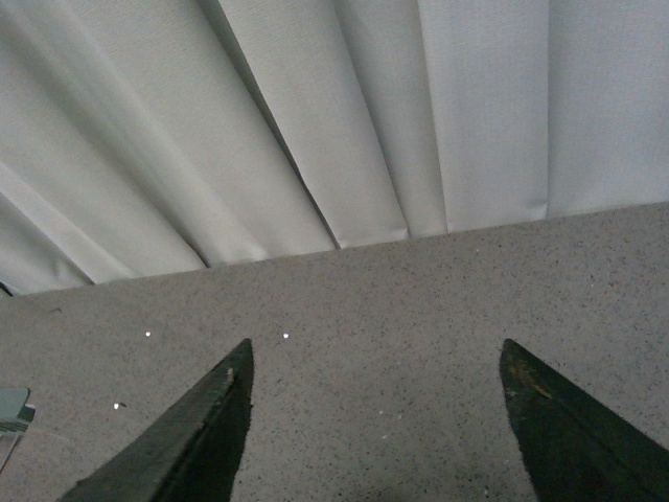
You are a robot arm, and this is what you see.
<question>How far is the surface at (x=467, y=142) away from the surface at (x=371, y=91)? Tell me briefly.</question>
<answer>I get 3.6 inches.</answer>
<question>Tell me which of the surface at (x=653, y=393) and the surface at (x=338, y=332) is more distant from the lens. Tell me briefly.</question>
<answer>The surface at (x=338, y=332) is the farther one.</answer>
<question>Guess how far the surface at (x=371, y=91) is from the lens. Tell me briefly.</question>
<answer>Its depth is about 13.8 inches.</answer>
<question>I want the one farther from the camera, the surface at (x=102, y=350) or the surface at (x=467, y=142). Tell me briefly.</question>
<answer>I'd go with the surface at (x=102, y=350).</answer>
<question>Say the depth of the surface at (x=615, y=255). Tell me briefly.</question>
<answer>It's 14.5 inches away.</answer>
